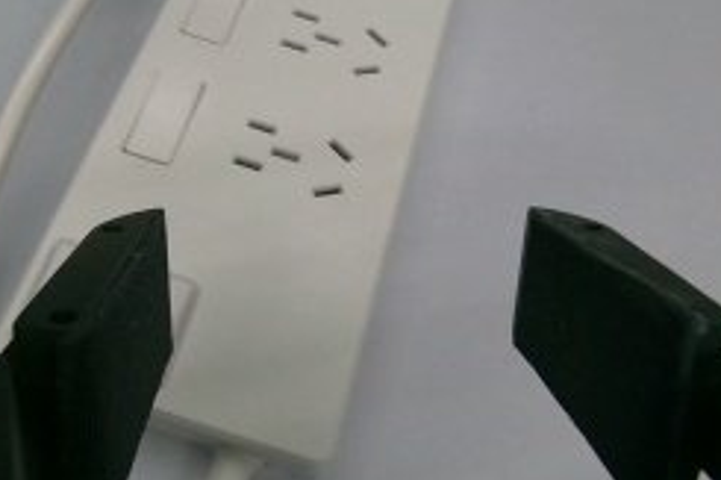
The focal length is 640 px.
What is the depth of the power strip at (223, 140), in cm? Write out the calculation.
True span: about 8.2 cm
Edges: (111, 112), (402, 187)
Span in the image = sqrt((402 - 111)^2 + (187 - 112)^2) = 301 px
Distance = focal length * true span / span in the image = 640 * 8.2 / 301 = 17.4 cm
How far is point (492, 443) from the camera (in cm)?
17.6
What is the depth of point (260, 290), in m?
0.16
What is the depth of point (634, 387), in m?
0.08
